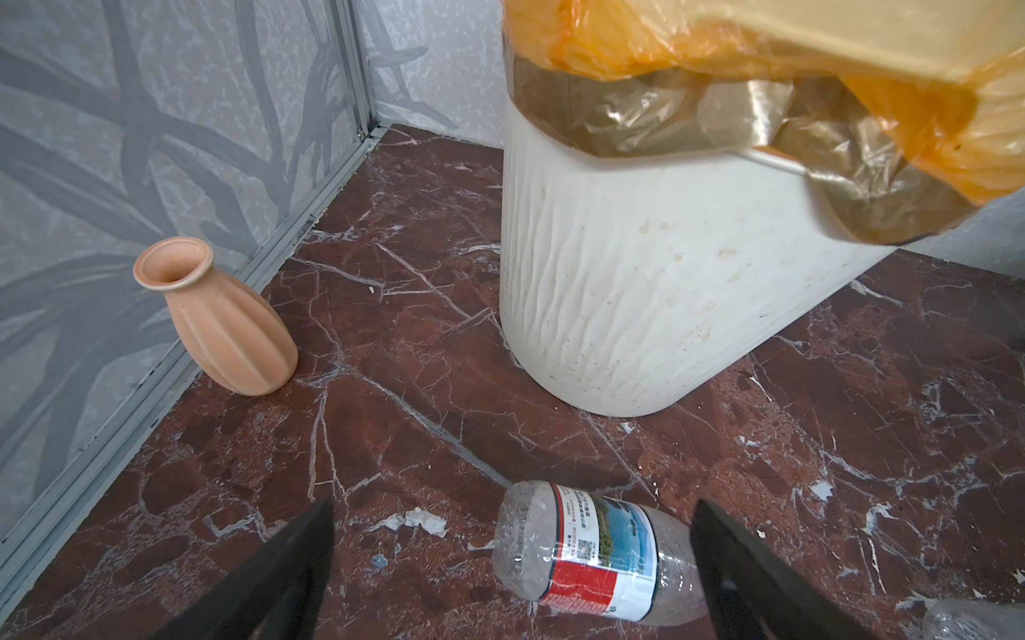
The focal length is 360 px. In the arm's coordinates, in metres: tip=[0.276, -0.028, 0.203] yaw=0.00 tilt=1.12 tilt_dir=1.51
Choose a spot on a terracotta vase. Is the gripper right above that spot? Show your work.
Terracotta vase: pixel (233, 332)
Where the gripper would land: (469, 578)
Gap right in the image ~ -0.168 m
Gap up in the image ~ 0.123 m
Image right, in the arm's axes = (cos(yaw), sin(yaw)) = (cos(0.00), sin(0.00)) = (1.000, 0.000)
Image up, in the arm's axes = (-sin(yaw), cos(yaw)) = (0.000, 1.000)
Move = gap right * image right + gap up * image up = -0.168 * (1.000, 0.000) + 0.123 * (0.000, 1.000) = (-0.168, 0.123) m
Goal = tip + move = (0.276, -0.028) + (-0.168, 0.123) = (0.108, 0.095) m
Distance to move = sqrt((-0.168)**2 + 0.123**2) = 0.208 m
Lined up (within 0.02 m)? 0.208 >= 0.02, so no
